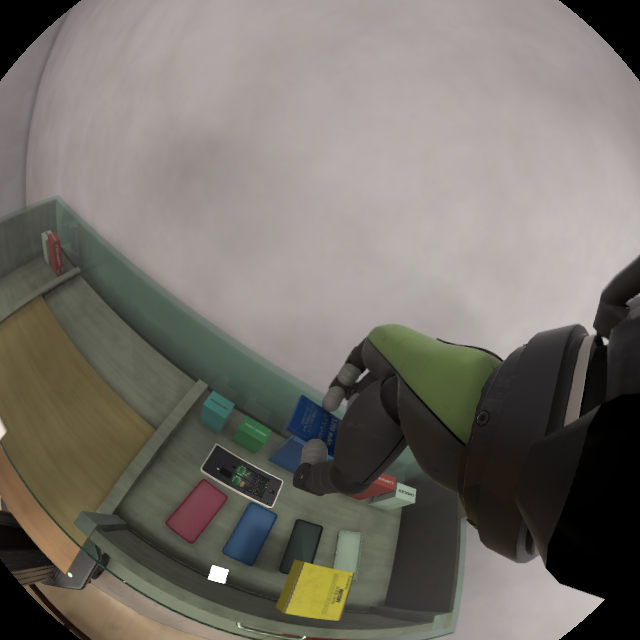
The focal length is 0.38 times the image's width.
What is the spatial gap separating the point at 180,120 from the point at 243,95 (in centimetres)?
15.7

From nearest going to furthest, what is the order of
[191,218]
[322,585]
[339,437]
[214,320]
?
1. [339,437]
2. [322,585]
3. [191,218]
4. [214,320]

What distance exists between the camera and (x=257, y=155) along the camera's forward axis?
0.33 m

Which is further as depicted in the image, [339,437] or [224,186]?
[224,186]

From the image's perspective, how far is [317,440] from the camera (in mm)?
139

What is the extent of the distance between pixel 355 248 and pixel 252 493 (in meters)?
0.41

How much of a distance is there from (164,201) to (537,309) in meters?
0.80

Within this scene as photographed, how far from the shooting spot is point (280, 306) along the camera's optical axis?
0.47 meters

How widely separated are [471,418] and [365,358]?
0.247 ft

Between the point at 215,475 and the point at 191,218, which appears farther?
the point at 191,218

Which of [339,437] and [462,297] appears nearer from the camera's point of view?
[339,437]

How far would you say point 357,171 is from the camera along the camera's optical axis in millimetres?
309

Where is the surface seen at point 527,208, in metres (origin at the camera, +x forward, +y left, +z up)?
(0.250, -0.327, 0.176)

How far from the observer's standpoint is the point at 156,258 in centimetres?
50.0

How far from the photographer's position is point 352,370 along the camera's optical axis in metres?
0.18

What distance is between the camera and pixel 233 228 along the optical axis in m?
0.41

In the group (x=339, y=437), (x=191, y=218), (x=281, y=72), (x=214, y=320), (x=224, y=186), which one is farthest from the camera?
(x=214, y=320)

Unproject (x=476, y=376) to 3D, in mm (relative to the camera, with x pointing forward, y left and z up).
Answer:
(56, -43, -16)

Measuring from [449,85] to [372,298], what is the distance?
387mm

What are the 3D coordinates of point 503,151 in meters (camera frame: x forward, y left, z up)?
(0.221, -0.274, 0.252)

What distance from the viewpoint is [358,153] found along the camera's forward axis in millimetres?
294

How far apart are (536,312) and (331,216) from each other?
41.6 cm

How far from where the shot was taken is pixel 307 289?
1.423 feet
